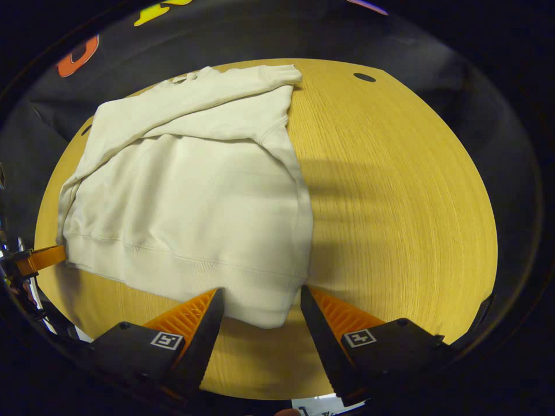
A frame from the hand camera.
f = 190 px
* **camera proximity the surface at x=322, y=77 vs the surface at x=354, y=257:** The surface at x=354, y=257
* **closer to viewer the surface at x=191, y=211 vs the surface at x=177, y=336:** The surface at x=177, y=336
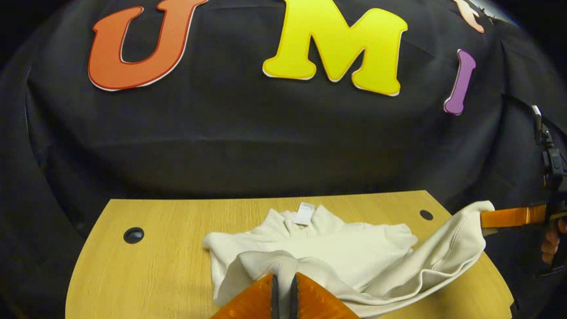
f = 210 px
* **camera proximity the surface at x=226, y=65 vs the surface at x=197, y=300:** The surface at x=197, y=300
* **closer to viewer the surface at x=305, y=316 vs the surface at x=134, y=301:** The surface at x=305, y=316
